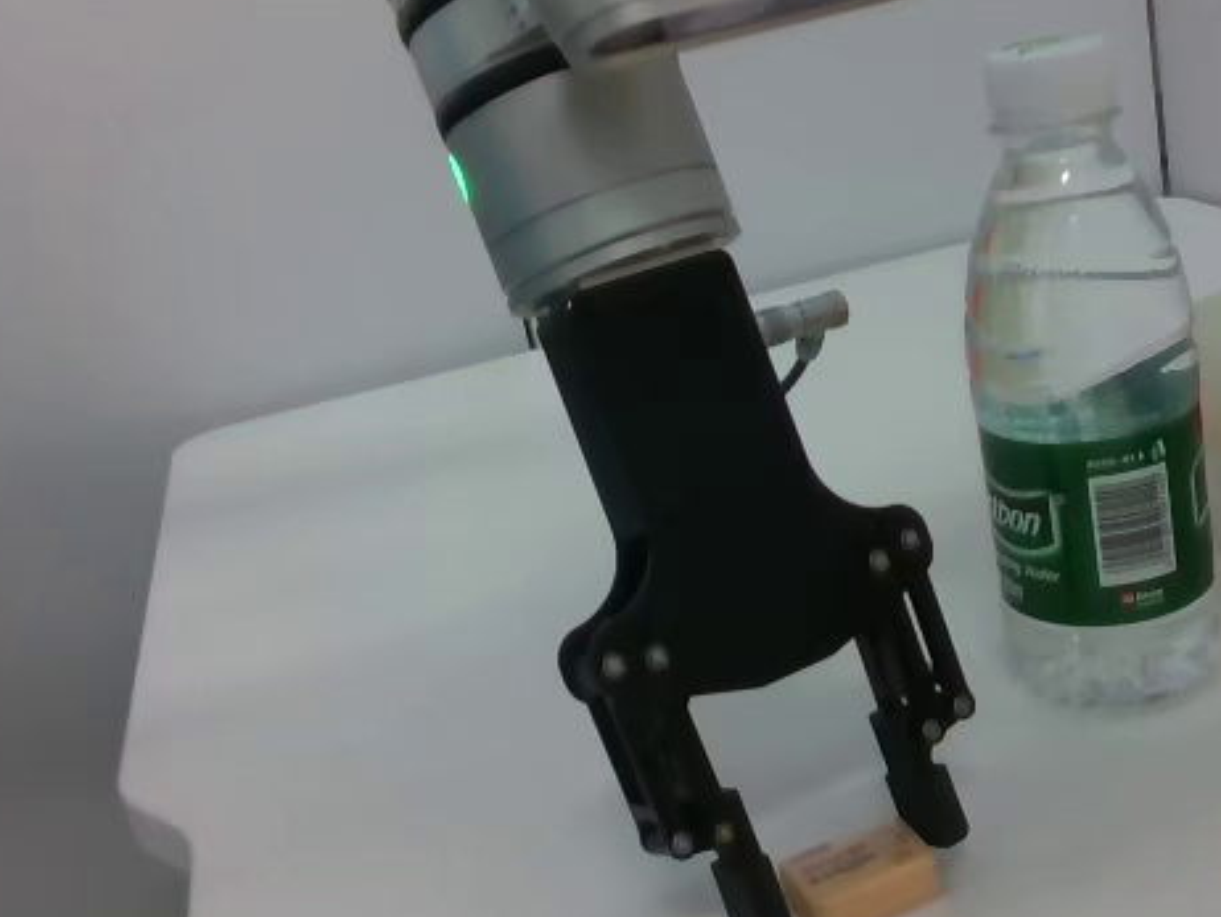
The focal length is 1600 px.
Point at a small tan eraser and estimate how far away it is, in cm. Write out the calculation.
Position in the image: (862, 881)
Endpoints: (794, 908), (933, 851)
Size in the image = sqrt((933 - 794)^2 + (908 - 851)^2) = 150 px
True size ≈ 3.5 cm
Depth = focal length * true size / size in the image = 1600 * 3.5 / 150 = 37.3 cm
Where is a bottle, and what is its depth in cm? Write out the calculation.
Position in the image: (1082, 418)
Endpoints: (1042, 40), (1126, 706)
Size in the image = sqrt((1126 - 1042)^2 + (706 - 40)^2) = 671 px
True size ≈ 17.6 cm
Depth = focal length * true size / size in the image = 1600 * 17.6 / 671 = 42.0 cm
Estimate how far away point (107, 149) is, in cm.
82.3
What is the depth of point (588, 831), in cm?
42.7
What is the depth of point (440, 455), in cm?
75.7
